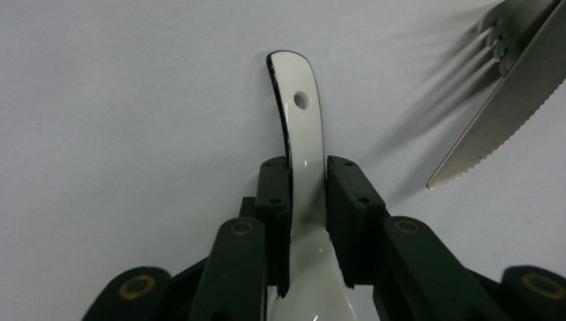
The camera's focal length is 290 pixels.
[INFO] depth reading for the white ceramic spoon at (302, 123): 0.091 m
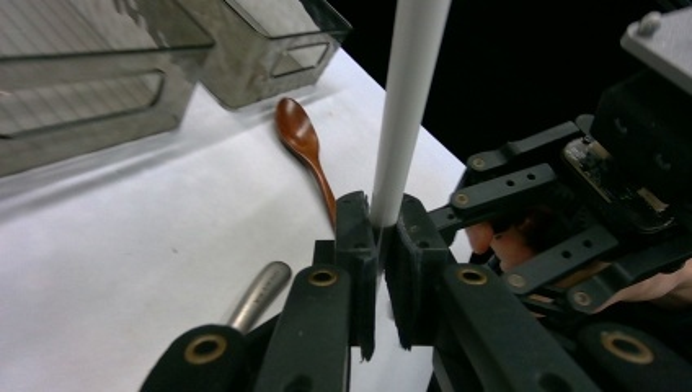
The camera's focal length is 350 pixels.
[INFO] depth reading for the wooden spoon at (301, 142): 0.313 m
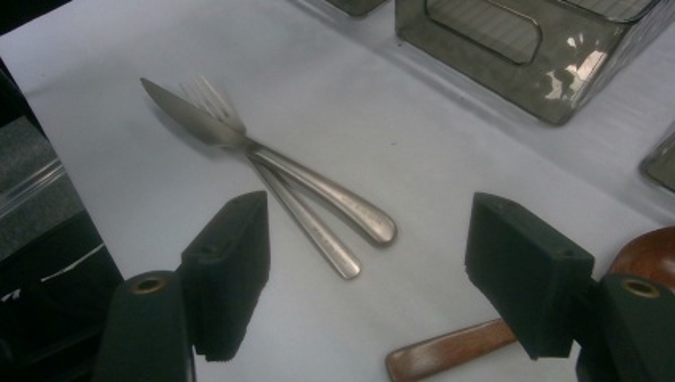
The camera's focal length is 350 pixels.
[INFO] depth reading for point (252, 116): 0.266 m
